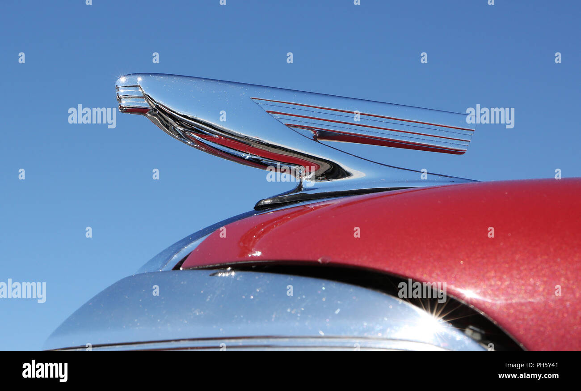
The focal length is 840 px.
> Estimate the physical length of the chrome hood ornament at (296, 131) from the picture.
220 mm
